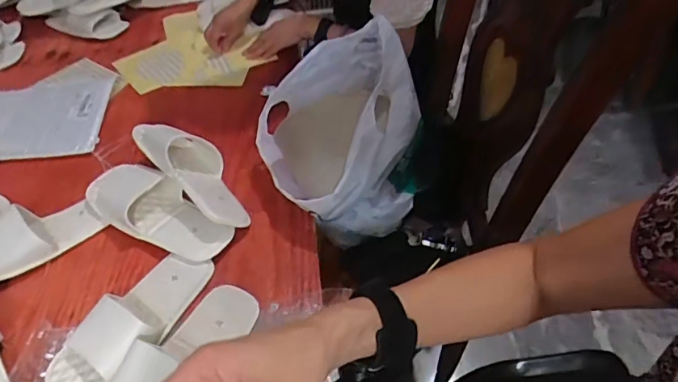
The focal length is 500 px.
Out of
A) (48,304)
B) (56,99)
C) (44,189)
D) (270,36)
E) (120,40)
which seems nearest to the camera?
(48,304)

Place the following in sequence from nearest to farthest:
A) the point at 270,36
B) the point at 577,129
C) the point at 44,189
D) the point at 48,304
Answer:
the point at 577,129
the point at 48,304
the point at 44,189
the point at 270,36

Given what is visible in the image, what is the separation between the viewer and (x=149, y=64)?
1209mm

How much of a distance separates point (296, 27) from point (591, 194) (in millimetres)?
947

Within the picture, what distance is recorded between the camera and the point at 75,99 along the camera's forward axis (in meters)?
1.018

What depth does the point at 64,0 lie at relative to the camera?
1.340 m

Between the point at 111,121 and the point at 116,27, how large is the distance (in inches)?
17.45

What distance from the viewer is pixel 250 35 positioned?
1.196 metres

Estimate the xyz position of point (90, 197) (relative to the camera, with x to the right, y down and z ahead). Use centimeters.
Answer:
(-41.2, 1.1, 83.1)

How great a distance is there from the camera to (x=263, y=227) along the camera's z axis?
2.651ft

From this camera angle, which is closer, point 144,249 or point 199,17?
point 144,249

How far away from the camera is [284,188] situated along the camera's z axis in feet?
2.620

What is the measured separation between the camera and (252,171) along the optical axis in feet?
2.889

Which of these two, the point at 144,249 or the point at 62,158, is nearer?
the point at 144,249

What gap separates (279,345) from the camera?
0.294 meters

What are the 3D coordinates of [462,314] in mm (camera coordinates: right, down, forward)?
(97, 97, 395)

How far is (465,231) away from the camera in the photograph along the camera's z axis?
0.839 metres

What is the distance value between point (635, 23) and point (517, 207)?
27.4cm

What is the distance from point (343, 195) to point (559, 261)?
1.238 ft

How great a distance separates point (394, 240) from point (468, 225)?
0.125 meters

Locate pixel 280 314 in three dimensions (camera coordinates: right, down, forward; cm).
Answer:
(-7.6, 16.2, 65.7)

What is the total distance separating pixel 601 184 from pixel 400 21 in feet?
2.812

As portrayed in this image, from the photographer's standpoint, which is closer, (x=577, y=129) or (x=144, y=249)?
(x=577, y=129)
